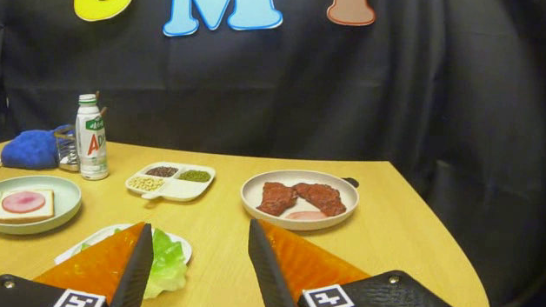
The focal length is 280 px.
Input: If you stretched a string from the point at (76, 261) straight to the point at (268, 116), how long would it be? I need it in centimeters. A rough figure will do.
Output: 70 cm
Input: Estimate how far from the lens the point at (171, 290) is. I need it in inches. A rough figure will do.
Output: 10 in
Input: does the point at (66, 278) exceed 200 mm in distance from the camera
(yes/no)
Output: No
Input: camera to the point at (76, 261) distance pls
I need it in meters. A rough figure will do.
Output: 0.09 m
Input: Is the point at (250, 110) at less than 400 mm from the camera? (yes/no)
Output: No
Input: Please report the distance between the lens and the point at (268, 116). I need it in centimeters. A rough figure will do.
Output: 76 cm
